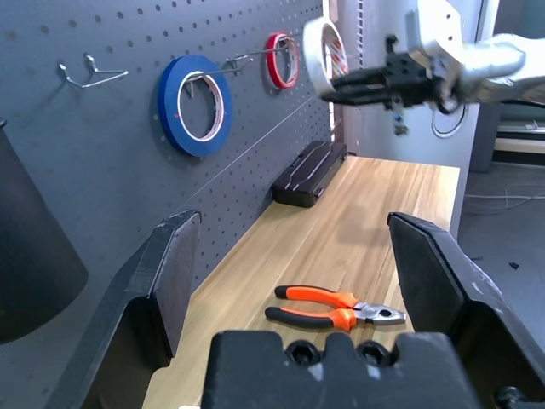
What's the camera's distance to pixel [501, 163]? The camera is 63.5 in from pixel [501, 163].
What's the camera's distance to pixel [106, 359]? The camera is 2.6 in from pixel [106, 359].
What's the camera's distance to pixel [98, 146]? The camera is 12.1 in from pixel [98, 146].
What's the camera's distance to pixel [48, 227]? The camera is 7.1 in from pixel [48, 227].
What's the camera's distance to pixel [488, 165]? The camera is 62.0 in from pixel [488, 165].
